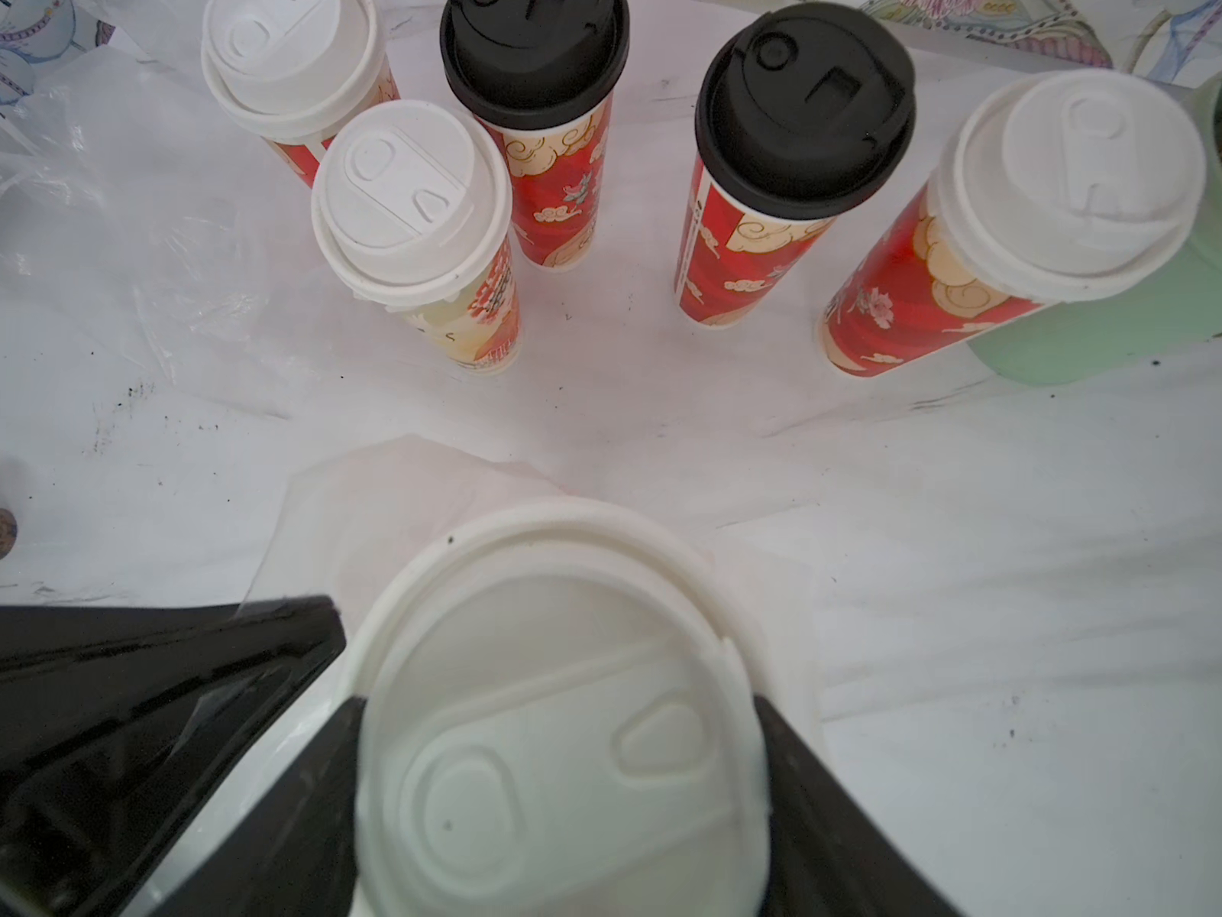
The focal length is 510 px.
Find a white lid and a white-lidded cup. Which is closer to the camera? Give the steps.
White lid: pixel (565, 756), depth ≈ 8.5 cm
White-lidded cup: pixel (295, 68), depth ≈ 23.2 cm
Comparison: 8.5 < 23.2
Closer: white lid
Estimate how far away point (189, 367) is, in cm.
40.9
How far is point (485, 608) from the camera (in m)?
0.092
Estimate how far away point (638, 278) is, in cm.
39.1
